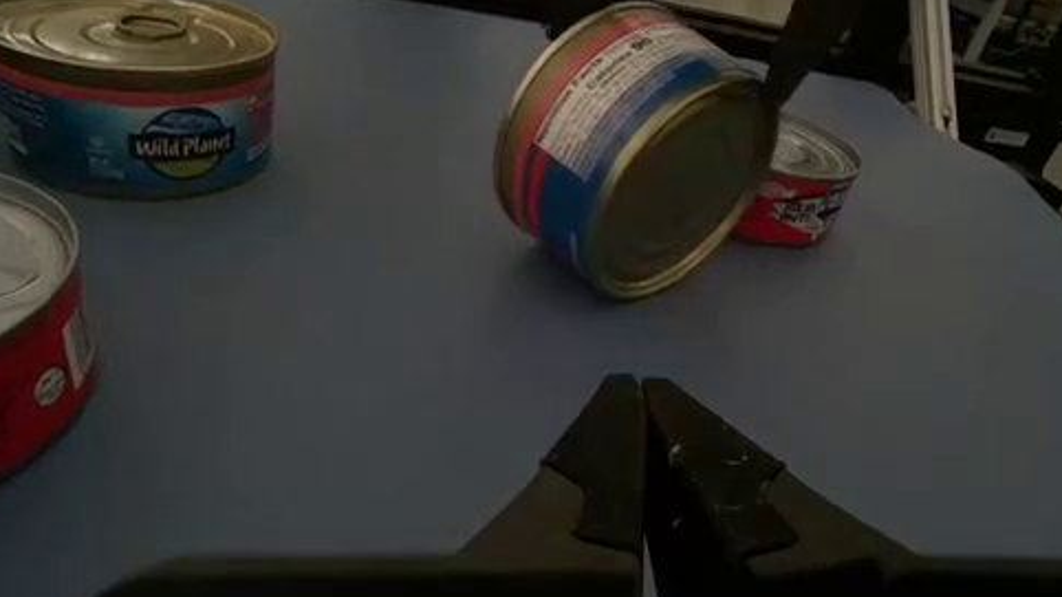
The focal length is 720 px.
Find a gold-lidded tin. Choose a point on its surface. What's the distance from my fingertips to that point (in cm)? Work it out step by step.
Where the fingertips would meet: pixel (650, 415), depth ≈ 11.0 cm
Gold-lidded tin: pixel (635, 142), depth ≈ 18.8 cm
Forward = object depth - fingertip depth = 18.8 - 11.0 = 7.8 cm
Right of the fingertips ≈ 0.3 cm
Down from the fingertips ≈ -5.8 cm
Distance = sqrt(forward^2 + right^2 + down^2) = sqrt(7.8^2 + 0.3^2 + (-5.8)^2) = 9.7 cm
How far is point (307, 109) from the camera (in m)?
0.303
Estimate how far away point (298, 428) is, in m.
0.161
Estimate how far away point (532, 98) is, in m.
0.205
